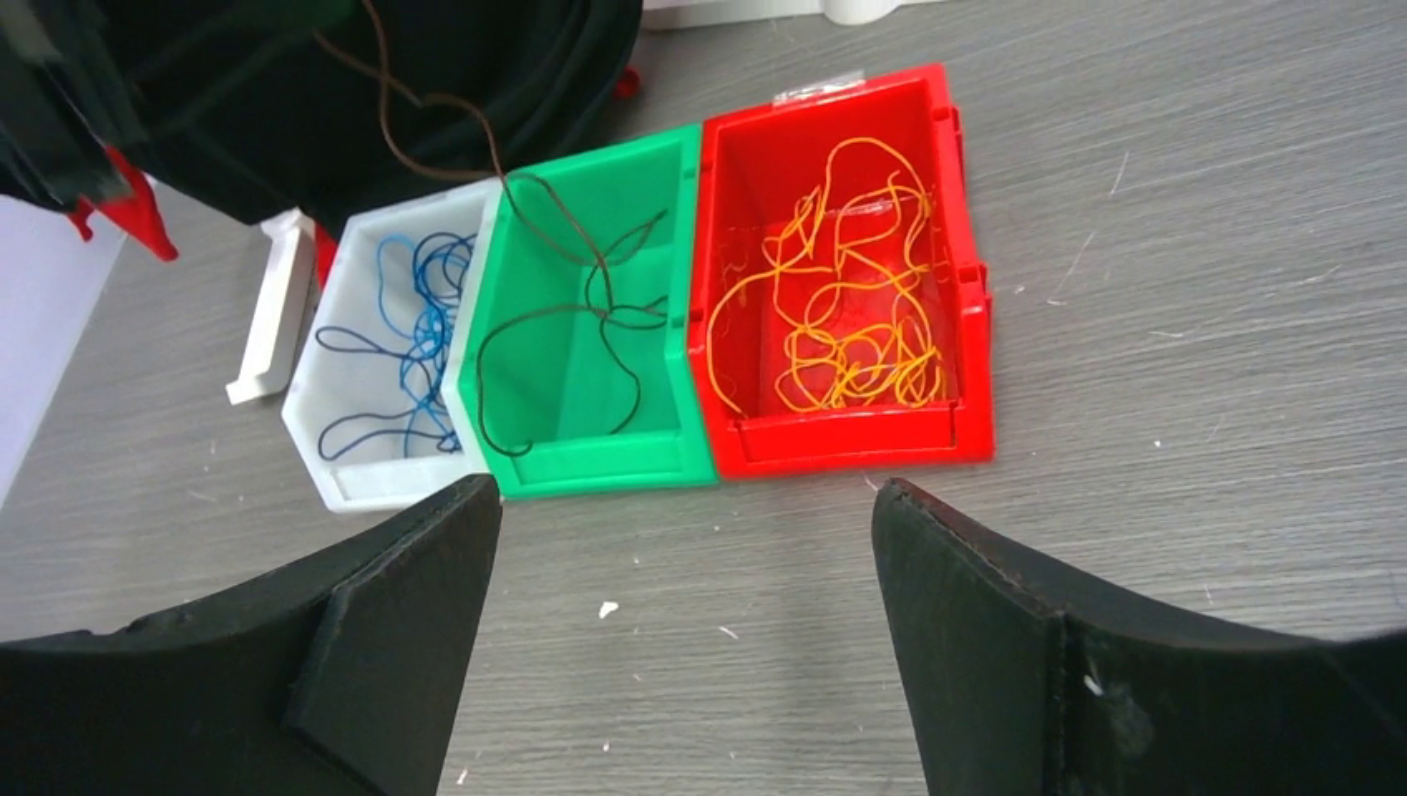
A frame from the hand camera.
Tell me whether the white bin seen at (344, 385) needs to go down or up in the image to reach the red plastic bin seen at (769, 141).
Up

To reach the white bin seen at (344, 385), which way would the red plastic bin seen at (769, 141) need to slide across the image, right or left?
Left

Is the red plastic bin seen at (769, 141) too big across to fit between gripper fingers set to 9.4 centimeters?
Yes

